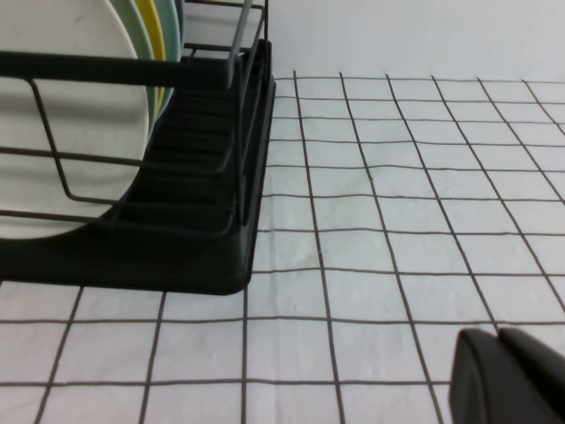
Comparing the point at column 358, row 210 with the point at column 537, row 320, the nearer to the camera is the point at column 537, row 320.
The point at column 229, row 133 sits 0.472 m from the camera.
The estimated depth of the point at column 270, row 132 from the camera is 0.500 m.
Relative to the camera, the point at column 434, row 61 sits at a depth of 0.600 m.
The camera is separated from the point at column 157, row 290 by 0.346 m.
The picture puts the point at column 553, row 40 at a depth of 0.587 m.
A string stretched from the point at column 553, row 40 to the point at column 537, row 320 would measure 0.376 m.
